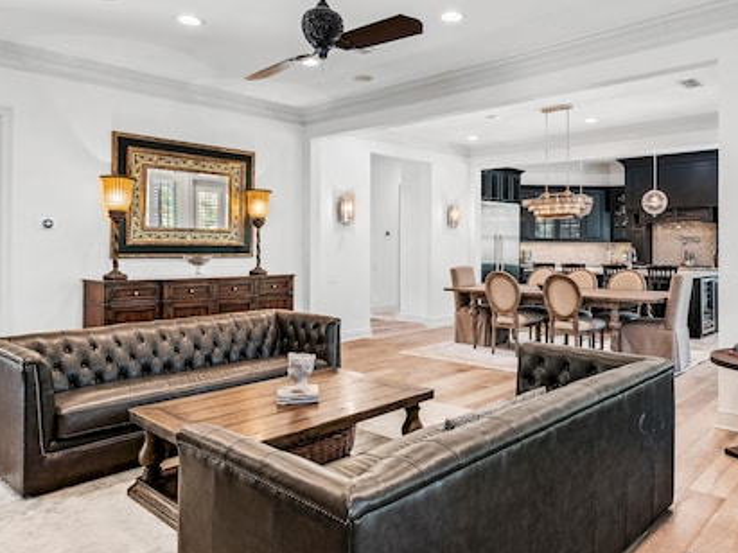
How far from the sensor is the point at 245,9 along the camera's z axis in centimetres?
438

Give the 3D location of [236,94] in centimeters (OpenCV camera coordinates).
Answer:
(-141, -198, 676)

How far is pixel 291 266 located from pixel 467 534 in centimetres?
608

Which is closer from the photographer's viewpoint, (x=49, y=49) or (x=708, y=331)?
(x=49, y=49)

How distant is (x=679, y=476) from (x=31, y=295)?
5.27 metres

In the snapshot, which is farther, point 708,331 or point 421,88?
point 708,331

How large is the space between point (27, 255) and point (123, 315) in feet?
3.01

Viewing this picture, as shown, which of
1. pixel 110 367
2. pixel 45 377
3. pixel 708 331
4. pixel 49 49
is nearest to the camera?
pixel 45 377

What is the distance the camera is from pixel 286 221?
7408 mm

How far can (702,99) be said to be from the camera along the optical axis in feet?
20.1

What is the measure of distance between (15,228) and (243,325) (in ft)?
7.63

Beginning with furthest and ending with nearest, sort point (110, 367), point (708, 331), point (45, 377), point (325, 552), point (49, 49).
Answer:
point (708, 331), point (49, 49), point (110, 367), point (45, 377), point (325, 552)

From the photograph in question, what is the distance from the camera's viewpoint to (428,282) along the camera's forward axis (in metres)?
9.49

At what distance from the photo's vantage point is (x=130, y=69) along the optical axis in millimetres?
5960

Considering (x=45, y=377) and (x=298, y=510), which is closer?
(x=298, y=510)

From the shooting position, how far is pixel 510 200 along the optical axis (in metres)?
11.3

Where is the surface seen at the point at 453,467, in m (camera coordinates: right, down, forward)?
(0.22, 0.49, 1.53)

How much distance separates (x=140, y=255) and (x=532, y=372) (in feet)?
14.3

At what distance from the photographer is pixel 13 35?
5109 mm

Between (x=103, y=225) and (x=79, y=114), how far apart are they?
1020 millimetres

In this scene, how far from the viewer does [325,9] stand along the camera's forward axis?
3.43 m

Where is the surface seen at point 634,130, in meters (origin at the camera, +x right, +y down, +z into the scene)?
(3.45, -1.90, 7.46)

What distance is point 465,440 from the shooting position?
1.63 meters
